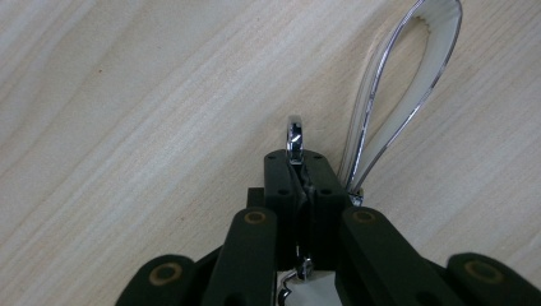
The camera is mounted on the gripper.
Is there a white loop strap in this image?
yes
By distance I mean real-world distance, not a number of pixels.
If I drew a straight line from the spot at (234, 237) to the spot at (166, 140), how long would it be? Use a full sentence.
Measured in 3D, the distance from the spot at (234, 237) to the spot at (166, 140) is 2.6 in.
